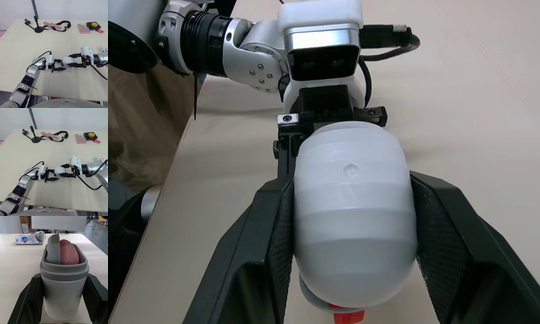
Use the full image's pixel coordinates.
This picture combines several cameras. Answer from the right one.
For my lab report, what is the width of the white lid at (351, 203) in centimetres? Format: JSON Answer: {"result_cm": 3.8}
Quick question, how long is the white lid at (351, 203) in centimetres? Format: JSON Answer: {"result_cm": 6.3}
